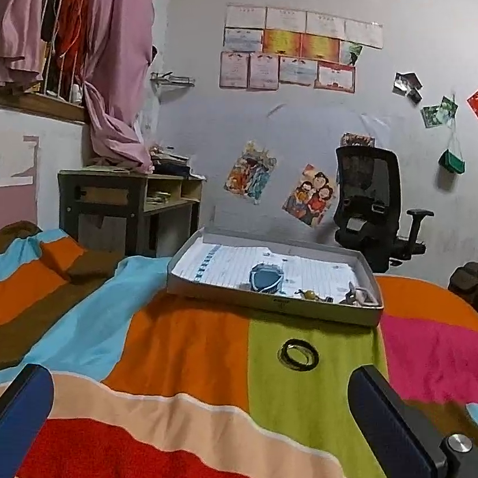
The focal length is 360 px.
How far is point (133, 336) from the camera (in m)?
0.518
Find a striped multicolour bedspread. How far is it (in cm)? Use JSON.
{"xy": [189, 475], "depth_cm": 28.1}
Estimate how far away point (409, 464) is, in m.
0.065
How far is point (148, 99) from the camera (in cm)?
218.5
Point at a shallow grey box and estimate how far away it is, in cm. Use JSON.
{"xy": [323, 311], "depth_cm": 50.1}
